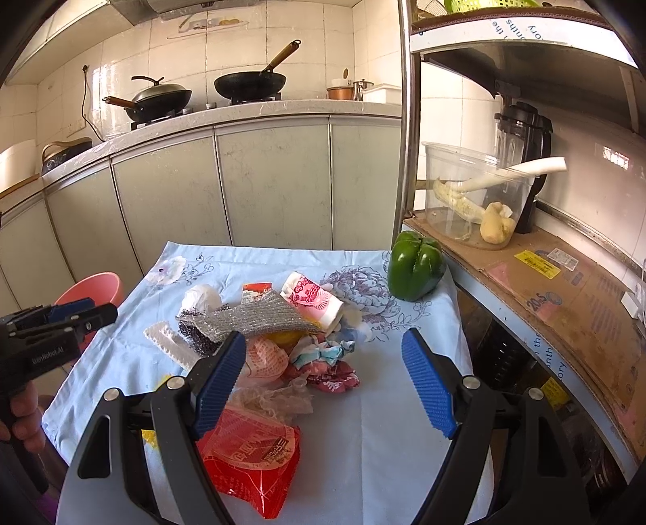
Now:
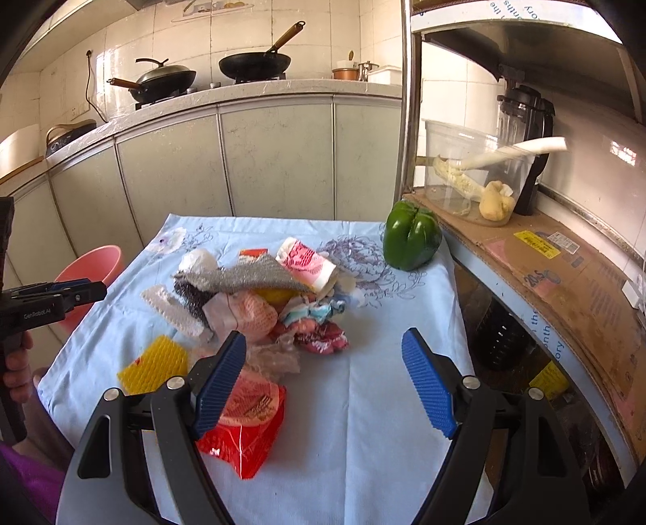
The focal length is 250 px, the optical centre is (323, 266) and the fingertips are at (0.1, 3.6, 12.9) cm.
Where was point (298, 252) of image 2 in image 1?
[304, 287]
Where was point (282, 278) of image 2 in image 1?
[291, 320]
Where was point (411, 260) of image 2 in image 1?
[416, 291]
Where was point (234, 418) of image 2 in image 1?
[254, 463]
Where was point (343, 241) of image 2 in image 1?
[347, 272]
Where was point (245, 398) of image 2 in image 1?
[262, 442]
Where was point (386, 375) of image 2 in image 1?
[396, 407]
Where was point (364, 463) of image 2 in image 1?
[380, 494]
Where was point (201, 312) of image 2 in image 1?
[208, 353]
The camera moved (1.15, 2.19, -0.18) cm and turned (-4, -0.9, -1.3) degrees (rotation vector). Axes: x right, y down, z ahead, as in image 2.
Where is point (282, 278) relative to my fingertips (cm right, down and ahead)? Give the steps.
In image 1: (291, 320)
Lens distortion: small
Corrected for the turn = (291, 320) rotated by (4, 0.9, 1.3) degrees = (294, 301)
Shift in y = 301 - 278 = 23 px
Pixels from centre = 301 - 266 = 35 px
Depth = (focal length · move down - pixels from centre · move ahead) / shift = (250 · 2.19 - 35 · (-0.18)) / 23 = (547.5 - (-6.3)) / 23 = 553.8 / 23 = 24.1 cm
Right of the camera = (x - centre x) · depth / focal length = (282 - 323) · 24.1 / 250 = -4.0 cm
Down from the camera = (y - centre y) · depth / focal length = (278 - 266) · 24.1 / 250 = 1.2 cm
Offset = (right, down, depth) - fingertips = (-4.0, 1.2, 24.1) - (0.1, 3.6, 12.9) = (-4.1, -2.4, 11.2) cm
Between the fingers? no
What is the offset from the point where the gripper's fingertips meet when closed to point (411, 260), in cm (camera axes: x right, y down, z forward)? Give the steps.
In image 1: (416, 291)
Lens distortion: too large to triangulate
Depth by eye ≈ 30.8 cm
Right of the camera ≈ 11.3 cm
Down from the camera ≈ -0.8 cm
Offset = (right, down, depth) - fingertips = (11.3, -0.8, 30.8) - (0.1, 3.6, 12.9) = (11.2, -4.4, 17.9) cm
Between the fingers? no
